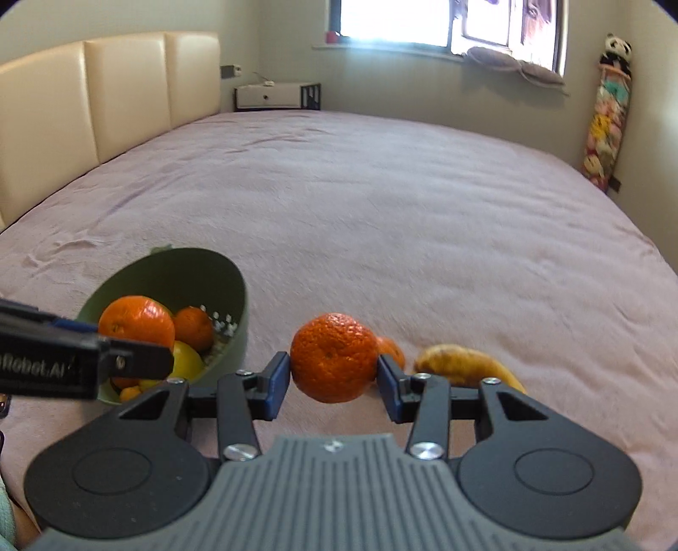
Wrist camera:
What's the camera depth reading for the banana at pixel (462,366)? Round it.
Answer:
about 27 centimeters
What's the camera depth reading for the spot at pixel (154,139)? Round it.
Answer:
about 117 centimeters
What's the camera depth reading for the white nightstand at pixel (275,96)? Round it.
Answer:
about 177 centimeters
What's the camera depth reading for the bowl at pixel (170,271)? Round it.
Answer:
about 34 centimeters
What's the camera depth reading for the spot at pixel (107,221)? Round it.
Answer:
about 56 centimeters
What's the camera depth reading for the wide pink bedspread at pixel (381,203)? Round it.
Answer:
about 61 centimeters
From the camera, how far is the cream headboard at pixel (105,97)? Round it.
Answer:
about 82 centimeters
